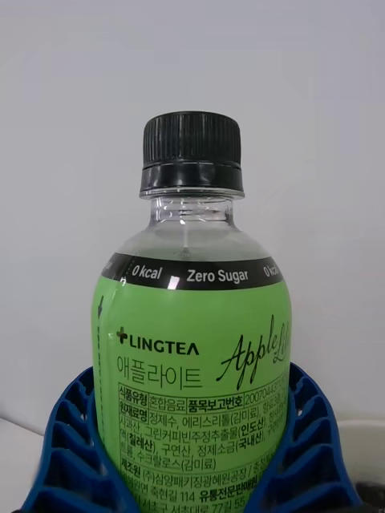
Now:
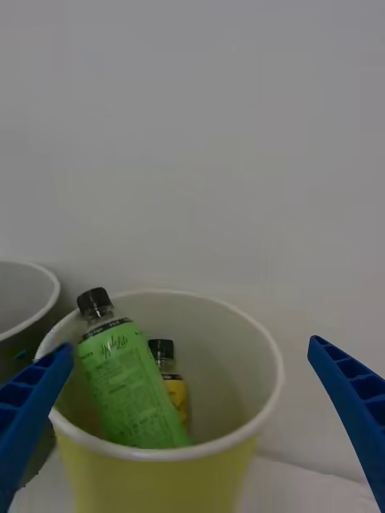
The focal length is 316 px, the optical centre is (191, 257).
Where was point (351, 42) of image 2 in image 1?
out of view
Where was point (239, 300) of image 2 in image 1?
out of view
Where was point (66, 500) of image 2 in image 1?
out of view
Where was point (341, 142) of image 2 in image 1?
out of view
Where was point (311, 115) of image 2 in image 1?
out of view
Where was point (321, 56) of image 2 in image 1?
out of view
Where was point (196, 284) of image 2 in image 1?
out of view
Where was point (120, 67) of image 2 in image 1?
[280, 180]
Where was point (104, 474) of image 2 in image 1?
out of view
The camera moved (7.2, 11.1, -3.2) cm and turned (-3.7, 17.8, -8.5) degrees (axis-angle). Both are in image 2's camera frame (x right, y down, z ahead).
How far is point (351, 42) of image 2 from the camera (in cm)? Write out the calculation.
Match in image 1: out of view, so can't triangulate
Depth by eye ≈ 25.9 cm
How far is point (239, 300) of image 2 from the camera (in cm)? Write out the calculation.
Match in image 1: out of view, so can't triangulate
Depth by eye ≈ 35.0 cm
